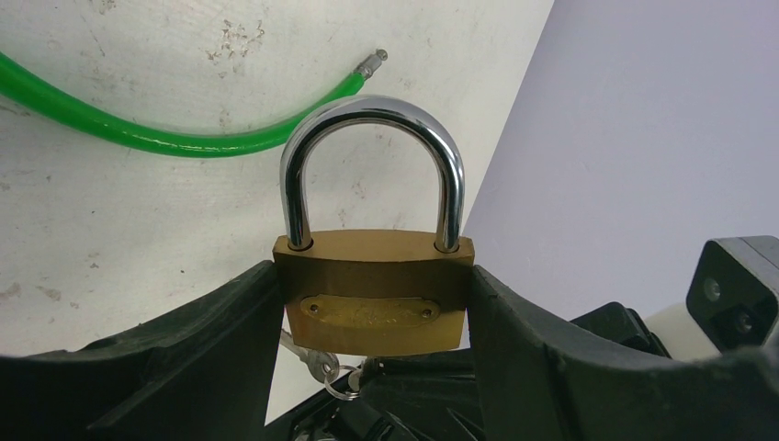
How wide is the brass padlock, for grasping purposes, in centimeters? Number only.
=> 5.4
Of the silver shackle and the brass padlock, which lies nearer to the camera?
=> silver shackle
